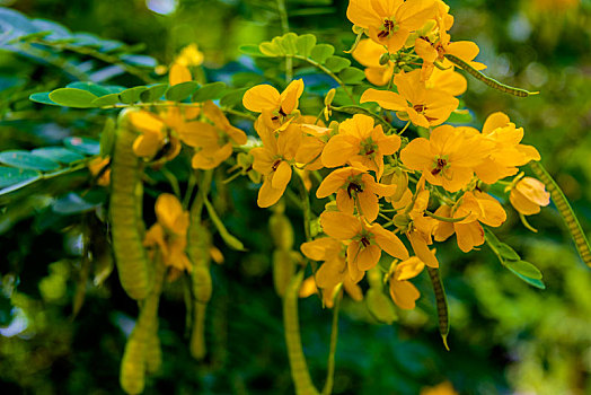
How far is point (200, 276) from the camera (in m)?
0.770
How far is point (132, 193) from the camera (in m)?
0.744
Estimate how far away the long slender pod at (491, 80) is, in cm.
67.7
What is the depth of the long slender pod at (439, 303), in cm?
69.8
